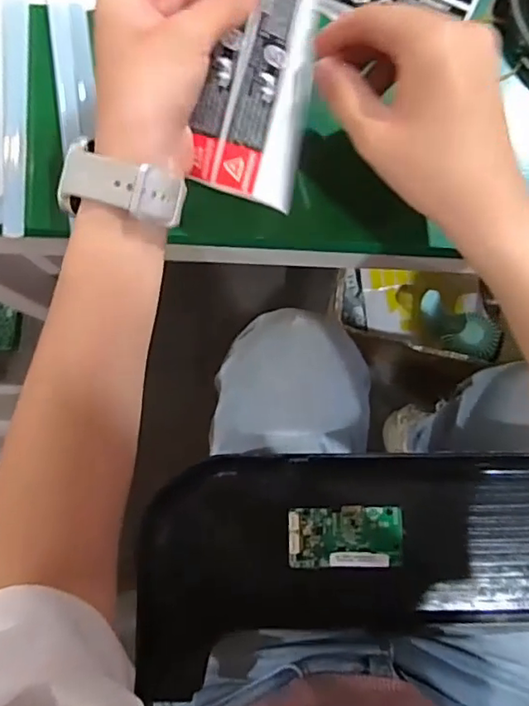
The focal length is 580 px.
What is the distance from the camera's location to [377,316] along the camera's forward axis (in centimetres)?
110.1

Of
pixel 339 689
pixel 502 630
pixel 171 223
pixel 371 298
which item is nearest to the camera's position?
pixel 171 223

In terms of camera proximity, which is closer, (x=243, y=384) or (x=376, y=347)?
(x=243, y=384)

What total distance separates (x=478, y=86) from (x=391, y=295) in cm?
87.1

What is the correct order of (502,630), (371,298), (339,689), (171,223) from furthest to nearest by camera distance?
1. (371,298)
2. (502,630)
3. (339,689)
4. (171,223)

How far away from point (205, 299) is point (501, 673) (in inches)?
36.78

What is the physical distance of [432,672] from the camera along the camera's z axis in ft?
1.553

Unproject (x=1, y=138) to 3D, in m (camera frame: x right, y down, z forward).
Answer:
(-0.154, -0.125, 0.335)

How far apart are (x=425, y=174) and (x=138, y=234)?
5.46 inches

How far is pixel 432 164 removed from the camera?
0.864ft

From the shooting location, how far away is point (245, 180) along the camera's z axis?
309 mm

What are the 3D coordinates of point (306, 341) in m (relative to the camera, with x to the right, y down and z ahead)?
(0.038, -0.010, 0.521)

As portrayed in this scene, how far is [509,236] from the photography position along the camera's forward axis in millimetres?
264

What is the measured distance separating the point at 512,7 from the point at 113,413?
0.338m

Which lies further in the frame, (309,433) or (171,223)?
(309,433)

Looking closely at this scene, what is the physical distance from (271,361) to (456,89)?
306 millimetres

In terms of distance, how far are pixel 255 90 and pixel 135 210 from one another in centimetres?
9.7

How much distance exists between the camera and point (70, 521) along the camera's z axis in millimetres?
299

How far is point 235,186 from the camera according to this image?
30.9cm

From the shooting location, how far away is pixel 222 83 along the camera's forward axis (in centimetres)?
29.8

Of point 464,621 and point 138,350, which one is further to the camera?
point 464,621

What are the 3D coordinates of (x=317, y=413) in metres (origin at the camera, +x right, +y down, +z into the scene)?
(0.047, 0.053, 0.510)

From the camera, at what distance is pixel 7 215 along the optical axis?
332 mm
